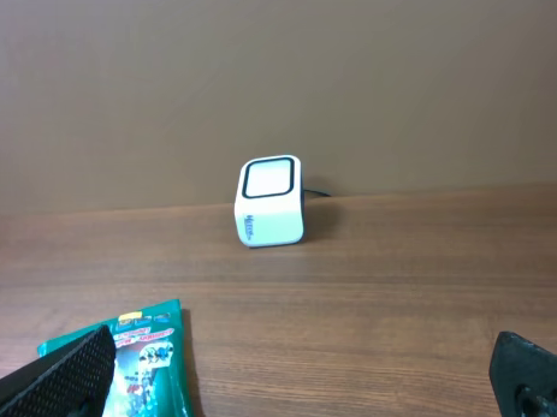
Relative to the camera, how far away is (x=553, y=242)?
16.39 inches

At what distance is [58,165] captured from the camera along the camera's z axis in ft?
2.470

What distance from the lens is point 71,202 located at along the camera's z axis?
2.585ft

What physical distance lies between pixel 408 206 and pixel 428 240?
4.02 inches

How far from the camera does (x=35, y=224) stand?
0.783 metres

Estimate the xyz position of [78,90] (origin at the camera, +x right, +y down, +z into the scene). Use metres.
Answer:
(-0.331, -0.197, 0.667)

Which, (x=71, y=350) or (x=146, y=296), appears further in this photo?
(x=146, y=296)

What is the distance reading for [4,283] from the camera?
57.8 cm

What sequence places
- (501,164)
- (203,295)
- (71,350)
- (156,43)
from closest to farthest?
(71,350) → (203,295) → (501,164) → (156,43)

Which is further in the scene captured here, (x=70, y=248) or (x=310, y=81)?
(x=70, y=248)

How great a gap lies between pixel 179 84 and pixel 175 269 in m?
0.291

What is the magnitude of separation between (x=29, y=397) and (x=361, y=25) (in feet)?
1.786

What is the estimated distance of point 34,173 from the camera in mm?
777

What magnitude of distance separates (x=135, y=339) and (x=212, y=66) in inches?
15.90

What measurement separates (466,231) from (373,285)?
6.11 inches

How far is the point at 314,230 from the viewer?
54.8cm

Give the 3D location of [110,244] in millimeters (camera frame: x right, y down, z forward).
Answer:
(-263, 57, 630)

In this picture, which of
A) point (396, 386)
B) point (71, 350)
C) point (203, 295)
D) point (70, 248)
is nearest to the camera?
point (71, 350)

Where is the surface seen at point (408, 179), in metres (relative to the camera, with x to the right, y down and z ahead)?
(0.202, -0.045, 0.594)

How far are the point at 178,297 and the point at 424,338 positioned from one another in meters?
0.273

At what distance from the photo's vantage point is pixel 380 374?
1.005ft

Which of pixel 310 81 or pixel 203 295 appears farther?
pixel 310 81

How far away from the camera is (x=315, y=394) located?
11.86 inches
